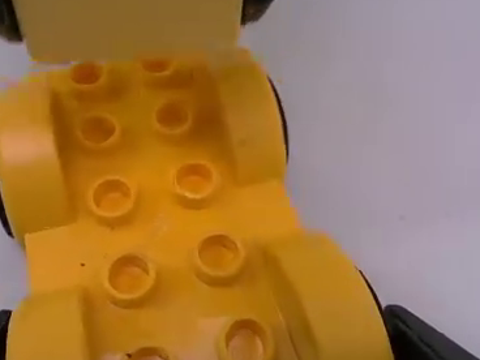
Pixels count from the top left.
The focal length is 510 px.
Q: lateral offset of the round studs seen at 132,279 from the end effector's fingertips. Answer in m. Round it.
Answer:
I'd say 0.01 m left.
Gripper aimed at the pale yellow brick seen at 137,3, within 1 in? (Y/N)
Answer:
N.
